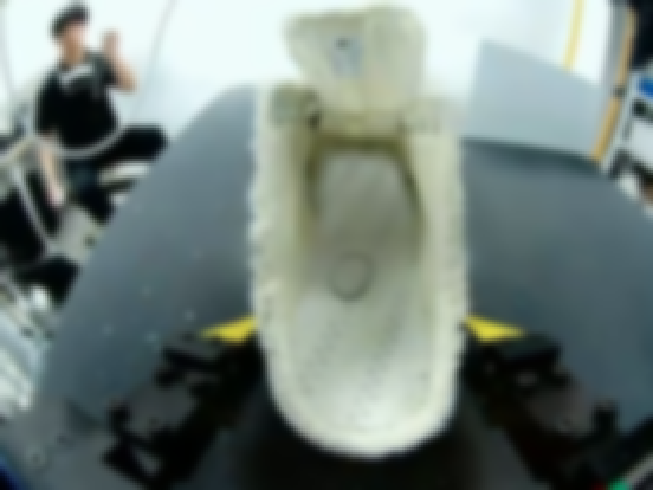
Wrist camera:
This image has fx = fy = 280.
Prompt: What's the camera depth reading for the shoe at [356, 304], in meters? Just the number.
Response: 0.134

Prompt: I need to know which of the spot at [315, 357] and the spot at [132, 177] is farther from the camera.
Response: spot at [132, 177]

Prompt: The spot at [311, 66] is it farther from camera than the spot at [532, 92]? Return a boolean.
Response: false

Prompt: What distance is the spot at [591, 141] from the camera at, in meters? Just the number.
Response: 0.304

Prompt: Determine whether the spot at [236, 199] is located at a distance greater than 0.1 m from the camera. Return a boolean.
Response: true

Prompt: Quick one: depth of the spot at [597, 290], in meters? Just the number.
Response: 0.131

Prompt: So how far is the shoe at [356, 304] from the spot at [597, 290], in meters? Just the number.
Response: 0.184

